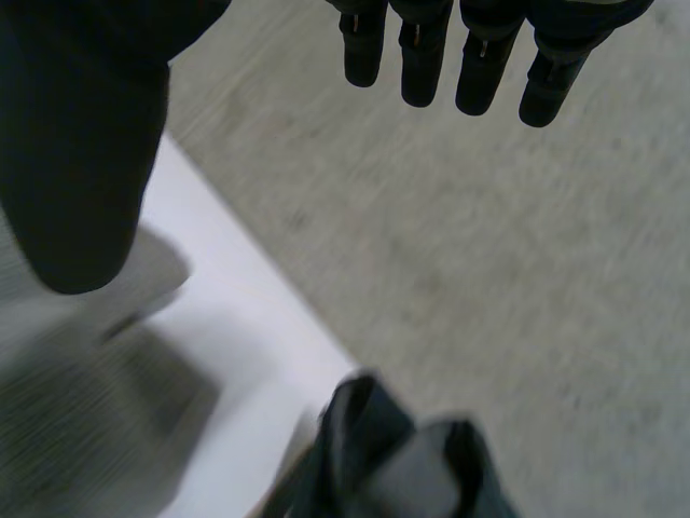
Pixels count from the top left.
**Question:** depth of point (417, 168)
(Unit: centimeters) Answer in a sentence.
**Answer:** From where the picture was taken, point (417, 168) is about 56.5 centimeters away.

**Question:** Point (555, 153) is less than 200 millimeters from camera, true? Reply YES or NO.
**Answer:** NO

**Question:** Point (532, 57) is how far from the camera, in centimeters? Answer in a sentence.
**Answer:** The range from the camera to point (532, 57) is 52.0 centimeters.

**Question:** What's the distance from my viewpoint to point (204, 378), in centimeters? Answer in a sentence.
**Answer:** From the viewpoint of this photo, point (204, 378) is 33.9 centimeters away.

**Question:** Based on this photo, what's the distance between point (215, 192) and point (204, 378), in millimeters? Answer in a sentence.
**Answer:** Between point (215, 192) and point (204, 378), the distance is 352 millimeters.

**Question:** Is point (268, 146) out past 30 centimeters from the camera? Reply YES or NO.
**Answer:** YES

